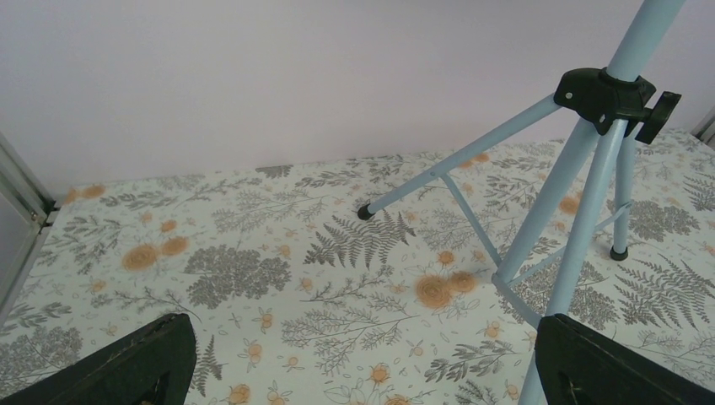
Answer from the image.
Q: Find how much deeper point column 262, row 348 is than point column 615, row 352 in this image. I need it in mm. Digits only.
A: 313
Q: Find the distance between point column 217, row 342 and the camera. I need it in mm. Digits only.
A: 384
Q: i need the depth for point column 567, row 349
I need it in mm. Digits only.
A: 80
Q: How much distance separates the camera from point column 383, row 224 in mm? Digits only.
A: 510
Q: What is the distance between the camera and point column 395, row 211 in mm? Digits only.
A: 531
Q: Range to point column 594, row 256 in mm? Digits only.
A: 489
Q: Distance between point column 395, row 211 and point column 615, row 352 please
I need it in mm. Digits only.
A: 462
